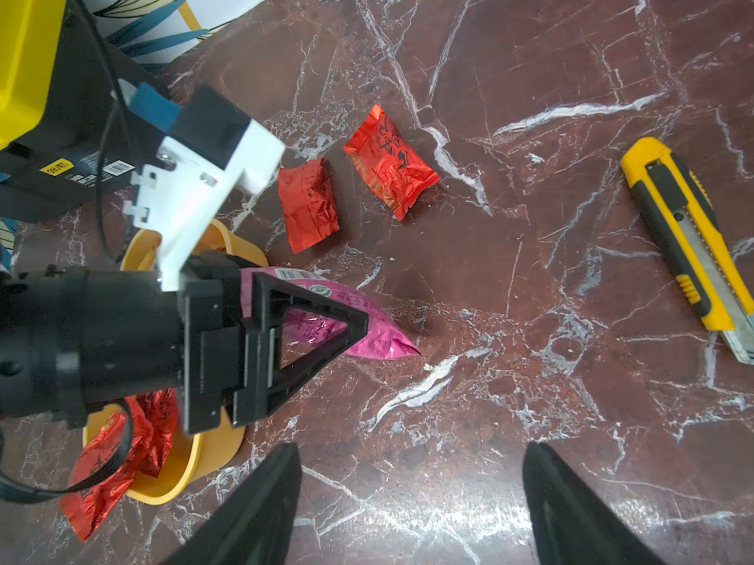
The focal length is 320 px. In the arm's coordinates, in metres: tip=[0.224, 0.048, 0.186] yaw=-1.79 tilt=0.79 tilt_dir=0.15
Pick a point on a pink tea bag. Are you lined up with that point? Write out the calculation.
Pink tea bag: pixel (385, 337)
Going straight down, the gripper lands at: (485, 401)
Offset right in the image ≈ -0.062 m
Offset up in the image ≈ 0.045 m
Image right, in the arm's axes = (cos(yaw), sin(yaw)) = (cos(-1.79), sin(-1.79)) = (-0.217, -0.976)
Image up, in the arm's axes = (-sin(yaw), cos(yaw)) = (0.976, -0.217)
Move = offset right * image right + offset up * image up = -0.062 * (-0.217, -0.976) + 0.045 * (0.976, -0.217) = (0.057, 0.051) m
Target = tip + move = (0.224, 0.048) + (0.057, 0.051) = (0.281, 0.099) m
Distance to move = sqrt(0.057^2 + 0.051^2) = 0.076 m
Lined up (within 0.02 m)? 0.076 >= 0.02, so no
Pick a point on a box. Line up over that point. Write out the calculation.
Box: pixel (194, 464)
Going straight down, the gripper lands at: (485, 401)
Offset right in the image ≈ -0.235 m
Offset up in the image ≈ -0.050 m
Image right, in the arm's axes = (cos(yaw), sin(yaw)) = (cos(-1.79), sin(-1.79)) = (-0.217, -0.976)
Image up, in the arm's axes = (-sin(yaw), cos(yaw)) = (0.976, -0.217)
Move = offset right * image right + offset up * image up = -0.235 * (-0.217, -0.976) + (-0.050) * (0.976, -0.217) = (0.002, 0.240) m
Target = tip + move = (0.224, 0.048) + (0.002, 0.240) = (0.226, 0.288) m
Distance to move = sqrt(0.002^2 + 0.240^2) = 0.240 m
Already lined up (within 0.02 m)? 0.240 >= 0.02, so no
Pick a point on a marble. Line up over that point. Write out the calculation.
Marble: pixel (503, 415)
Going straight down, the gripper lands at: (485, 401)
Offset right in the image ≈ 0.013 m
Offset up in the image ≈ -0.009 m
Image right, in the arm's axes = (cos(yaw), sin(yaw)) = (cos(-1.79), sin(-1.79)) = (-0.217, -0.976)
Image up, in the arm's axes = (-sin(yaw), cos(yaw)) = (0.976, -0.217)
Move = offset right * image right + offset up * image up = 0.013 * (-0.217, -0.976) + (-0.009) * (0.976, -0.217) = (-0.012, -0.011) m
Target = tip + move = (0.224, 0.048) + (-0.012, -0.011) = (0.212, 0.037) m
Distance to move = sqrt((-0.012)^2 + (-0.011)^2) = 0.016 m
Already lined up (within 0.02 m)? 0.016 < 0.02, so yes
